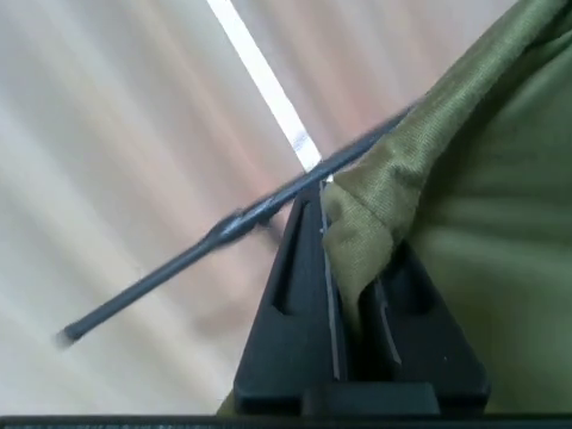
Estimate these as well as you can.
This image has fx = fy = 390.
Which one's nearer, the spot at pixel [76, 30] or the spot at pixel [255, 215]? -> the spot at pixel [255, 215]
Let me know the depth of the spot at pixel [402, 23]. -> 63.4 centimetres
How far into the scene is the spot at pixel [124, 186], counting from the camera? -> 69.0 centimetres
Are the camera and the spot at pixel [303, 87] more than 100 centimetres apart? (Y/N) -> N
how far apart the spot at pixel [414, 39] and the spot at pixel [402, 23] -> 3.4 centimetres
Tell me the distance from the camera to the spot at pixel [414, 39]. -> 64.5 centimetres
